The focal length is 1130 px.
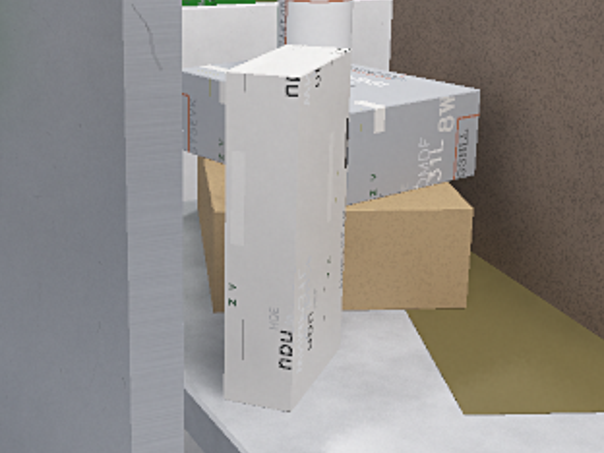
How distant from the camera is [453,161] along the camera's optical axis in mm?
791

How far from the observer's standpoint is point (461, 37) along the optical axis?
852mm

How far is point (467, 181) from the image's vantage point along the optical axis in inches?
33.98

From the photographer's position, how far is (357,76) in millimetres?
829

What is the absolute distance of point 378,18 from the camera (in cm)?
133.3

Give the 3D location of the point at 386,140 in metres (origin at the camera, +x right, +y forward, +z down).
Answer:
(0.054, 0.740, -0.056)

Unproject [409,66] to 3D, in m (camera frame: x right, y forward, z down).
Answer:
(0.088, 0.940, -0.132)

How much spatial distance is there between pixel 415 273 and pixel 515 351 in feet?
0.283

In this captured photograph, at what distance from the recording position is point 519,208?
79.6 centimetres

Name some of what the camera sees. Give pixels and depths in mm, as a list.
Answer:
- box [285,221]: 577 mm

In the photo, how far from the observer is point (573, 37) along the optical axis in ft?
2.352

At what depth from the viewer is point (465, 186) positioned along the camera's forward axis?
0.867 m

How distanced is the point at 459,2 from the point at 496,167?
129mm
